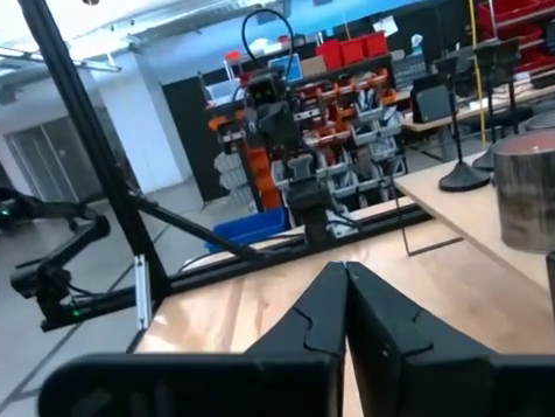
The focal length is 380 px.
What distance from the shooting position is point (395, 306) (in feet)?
0.24

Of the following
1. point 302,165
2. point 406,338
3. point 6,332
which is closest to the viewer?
point 406,338

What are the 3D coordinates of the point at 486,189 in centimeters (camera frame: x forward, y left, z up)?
(46.3, -26.9, 2.4)

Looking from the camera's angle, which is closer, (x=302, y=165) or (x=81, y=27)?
(x=302, y=165)

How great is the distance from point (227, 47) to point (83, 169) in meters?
2.41

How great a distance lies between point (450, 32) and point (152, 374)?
537.6 cm

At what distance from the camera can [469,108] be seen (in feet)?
7.33

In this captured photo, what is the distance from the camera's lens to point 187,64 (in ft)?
16.22

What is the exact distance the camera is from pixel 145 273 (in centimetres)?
79.6

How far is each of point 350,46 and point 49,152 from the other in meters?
4.24

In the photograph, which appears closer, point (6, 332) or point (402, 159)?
point (402, 159)

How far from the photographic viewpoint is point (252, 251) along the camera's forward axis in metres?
0.82

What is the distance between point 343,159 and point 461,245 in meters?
1.81

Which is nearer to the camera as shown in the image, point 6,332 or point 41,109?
point 6,332

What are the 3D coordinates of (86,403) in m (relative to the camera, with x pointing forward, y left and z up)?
(0.037, 0.018, -0.019)

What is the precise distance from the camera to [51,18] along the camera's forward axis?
70.6cm

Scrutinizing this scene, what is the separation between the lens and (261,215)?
9.048 ft

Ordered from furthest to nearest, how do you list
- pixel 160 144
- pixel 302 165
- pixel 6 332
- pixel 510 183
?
pixel 160 144 → pixel 6 332 → pixel 302 165 → pixel 510 183

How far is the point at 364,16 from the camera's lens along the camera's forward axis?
15.058 feet

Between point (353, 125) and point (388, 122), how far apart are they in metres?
0.22

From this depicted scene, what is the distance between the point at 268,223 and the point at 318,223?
1.93m

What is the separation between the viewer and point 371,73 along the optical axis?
228.0 cm

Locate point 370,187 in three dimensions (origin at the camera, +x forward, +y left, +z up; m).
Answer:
(2.438, -0.613, 0.138)
